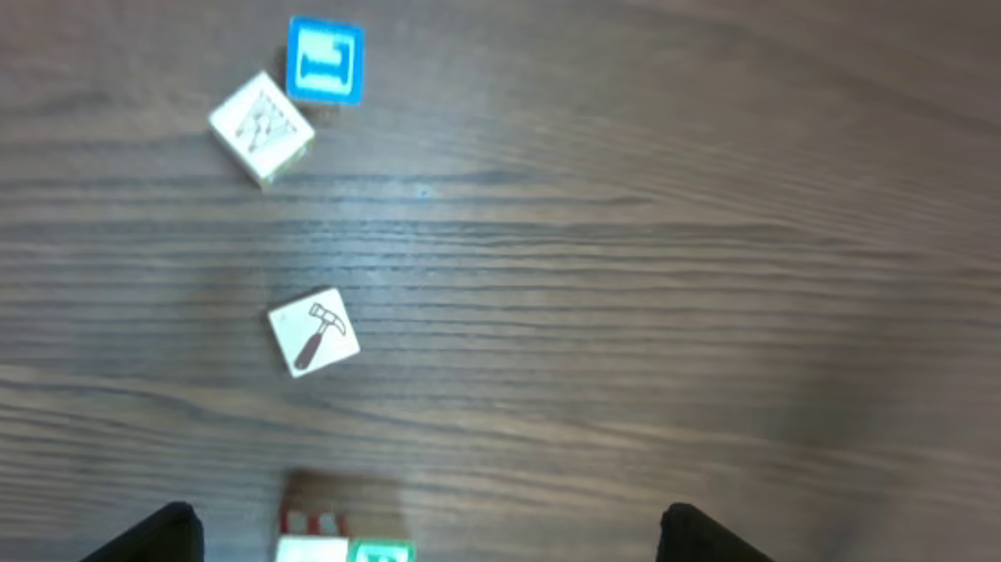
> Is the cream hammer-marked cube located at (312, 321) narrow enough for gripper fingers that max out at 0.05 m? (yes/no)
yes
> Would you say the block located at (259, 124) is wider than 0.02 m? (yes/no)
yes
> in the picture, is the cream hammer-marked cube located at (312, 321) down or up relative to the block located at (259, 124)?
down
